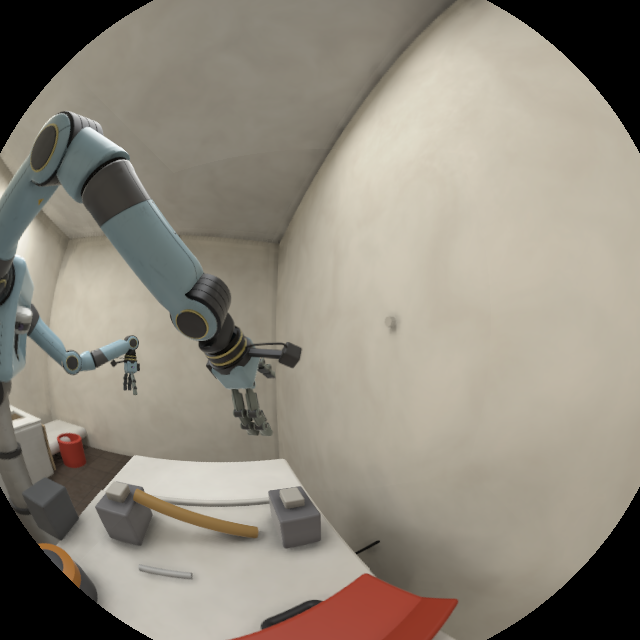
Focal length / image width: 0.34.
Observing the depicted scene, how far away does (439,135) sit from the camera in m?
0.43

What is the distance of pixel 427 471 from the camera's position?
45.4cm

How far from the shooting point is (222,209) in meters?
1.81

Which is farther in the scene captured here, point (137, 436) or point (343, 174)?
point (137, 436)

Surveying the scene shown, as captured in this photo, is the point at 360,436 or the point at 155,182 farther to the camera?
the point at 155,182

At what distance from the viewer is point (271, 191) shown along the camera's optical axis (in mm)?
1645

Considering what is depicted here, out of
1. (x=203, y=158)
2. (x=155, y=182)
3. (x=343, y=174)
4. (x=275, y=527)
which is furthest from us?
(x=155, y=182)

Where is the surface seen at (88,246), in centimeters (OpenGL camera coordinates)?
(-300.6, 95.4, -153.8)

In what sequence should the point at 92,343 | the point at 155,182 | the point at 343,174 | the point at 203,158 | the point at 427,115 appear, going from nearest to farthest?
the point at 427,115
the point at 343,174
the point at 203,158
the point at 155,182
the point at 92,343

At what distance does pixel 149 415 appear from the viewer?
5.508 ft

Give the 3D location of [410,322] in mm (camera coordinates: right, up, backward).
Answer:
(265, -7, -599)

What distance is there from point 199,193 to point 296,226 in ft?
3.21

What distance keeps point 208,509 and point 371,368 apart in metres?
0.69

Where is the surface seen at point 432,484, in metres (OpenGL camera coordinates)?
(0.312, -0.456, -0.424)

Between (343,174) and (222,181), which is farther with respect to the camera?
(222,181)

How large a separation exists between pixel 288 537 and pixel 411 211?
0.89m

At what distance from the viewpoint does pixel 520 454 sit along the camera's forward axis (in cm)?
23.9

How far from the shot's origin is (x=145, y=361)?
1773 millimetres

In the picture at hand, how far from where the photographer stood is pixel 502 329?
33.5 cm

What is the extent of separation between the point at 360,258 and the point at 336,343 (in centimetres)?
41.3

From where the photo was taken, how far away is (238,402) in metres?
0.31

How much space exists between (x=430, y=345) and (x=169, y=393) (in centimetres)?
240.3

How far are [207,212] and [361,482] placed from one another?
2456mm
